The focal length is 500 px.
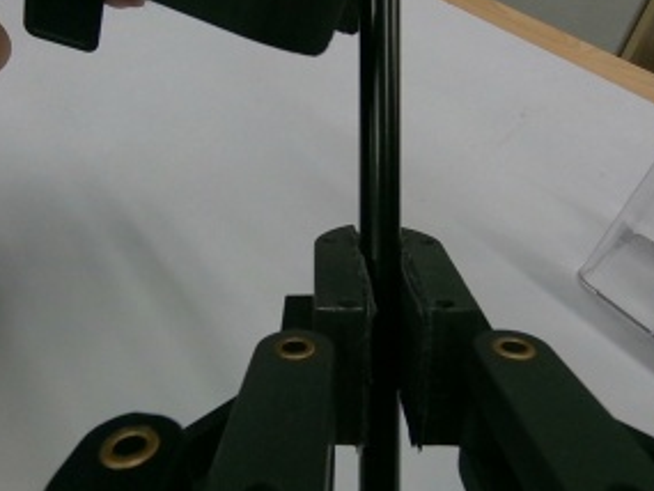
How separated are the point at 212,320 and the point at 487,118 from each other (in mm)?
227

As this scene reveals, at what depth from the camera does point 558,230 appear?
10.32 inches

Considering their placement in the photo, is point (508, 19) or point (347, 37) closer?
point (347, 37)

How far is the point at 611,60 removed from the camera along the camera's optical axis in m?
0.444

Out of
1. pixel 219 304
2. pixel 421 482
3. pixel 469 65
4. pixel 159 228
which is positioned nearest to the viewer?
pixel 421 482

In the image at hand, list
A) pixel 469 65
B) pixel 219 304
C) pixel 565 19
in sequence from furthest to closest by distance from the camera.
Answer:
pixel 565 19
pixel 469 65
pixel 219 304

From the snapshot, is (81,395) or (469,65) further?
(469,65)

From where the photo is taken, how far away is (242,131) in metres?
0.300

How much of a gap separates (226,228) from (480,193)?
0.461 ft

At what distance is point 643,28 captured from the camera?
4.030ft

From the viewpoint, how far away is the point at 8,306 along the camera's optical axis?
20.8cm

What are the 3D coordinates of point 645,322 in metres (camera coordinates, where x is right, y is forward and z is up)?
(0.142, 0.220, -0.034)

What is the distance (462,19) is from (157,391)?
0.394 m

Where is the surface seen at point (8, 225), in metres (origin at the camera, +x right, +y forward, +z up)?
(-0.152, 0.237, 0.009)

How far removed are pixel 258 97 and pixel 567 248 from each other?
0.685 ft

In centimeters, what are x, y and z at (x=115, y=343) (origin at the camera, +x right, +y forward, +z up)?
(-8.5, 20.1, -3.9)

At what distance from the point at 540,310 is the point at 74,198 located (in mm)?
233

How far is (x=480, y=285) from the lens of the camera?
0.233m

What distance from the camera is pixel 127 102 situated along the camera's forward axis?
0.314 metres

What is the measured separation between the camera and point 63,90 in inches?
12.49

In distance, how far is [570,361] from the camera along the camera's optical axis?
0.685 feet

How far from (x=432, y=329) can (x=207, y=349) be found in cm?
15.0

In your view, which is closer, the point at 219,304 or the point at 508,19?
the point at 219,304
